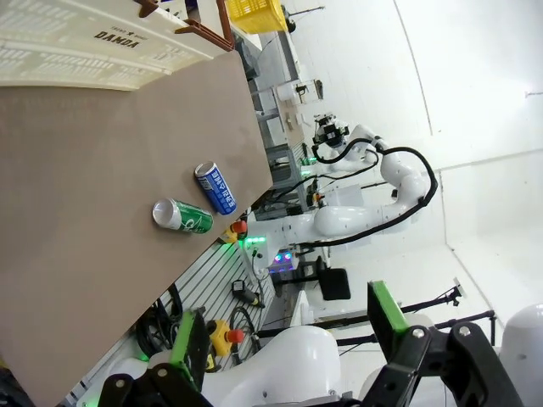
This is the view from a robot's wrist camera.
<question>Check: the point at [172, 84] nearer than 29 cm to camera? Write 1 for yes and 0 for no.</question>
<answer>0</answer>
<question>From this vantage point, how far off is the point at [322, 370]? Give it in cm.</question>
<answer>About 39.3 cm.</answer>
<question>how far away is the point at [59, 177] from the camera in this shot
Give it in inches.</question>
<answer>12.6 in.</answer>
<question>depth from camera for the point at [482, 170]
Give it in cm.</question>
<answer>418.9 cm from the camera.</answer>
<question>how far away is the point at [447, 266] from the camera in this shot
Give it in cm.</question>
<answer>Roughly 411.3 cm.</answer>
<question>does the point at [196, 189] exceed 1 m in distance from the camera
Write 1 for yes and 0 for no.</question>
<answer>0</answer>
